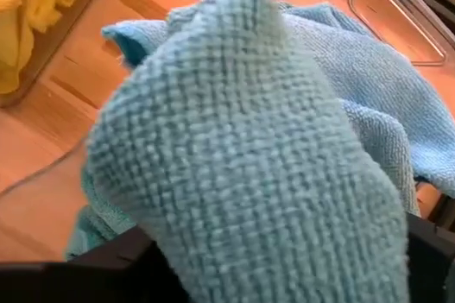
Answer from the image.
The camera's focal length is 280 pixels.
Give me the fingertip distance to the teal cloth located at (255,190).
approx 5.5 centimetres
